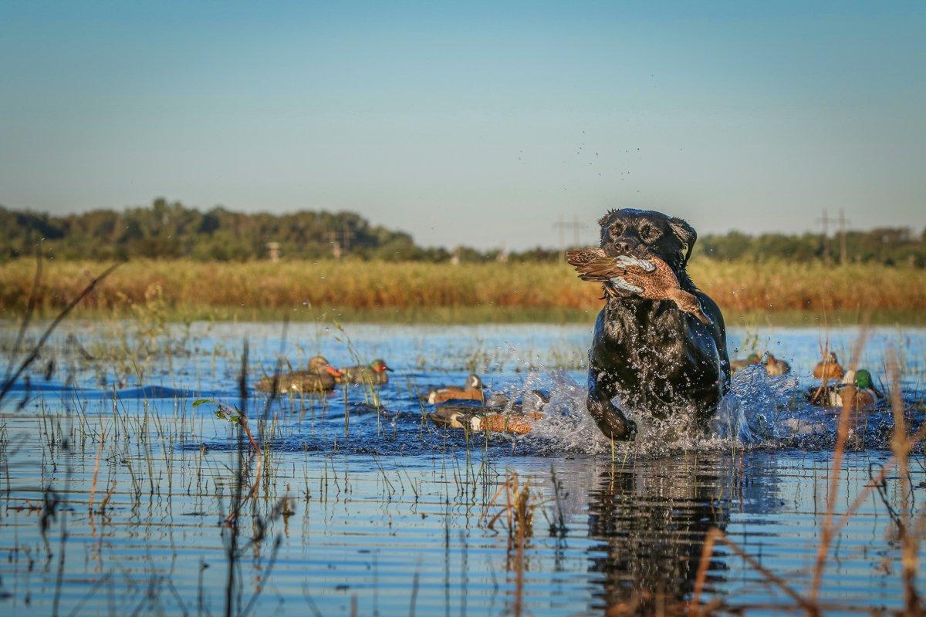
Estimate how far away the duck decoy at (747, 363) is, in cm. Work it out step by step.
Edge pixels: (730, 367), (761, 357)
True size ≈ 36.6 cm
Apparent size = sqrt((761 - 730)^2 + (367 - 357)^2) = 33 px
Focal length ≈ 1090 px
Depth = focal length * true size / apparent size = 1090 * 36.6 / 33 = 1208.9 cm
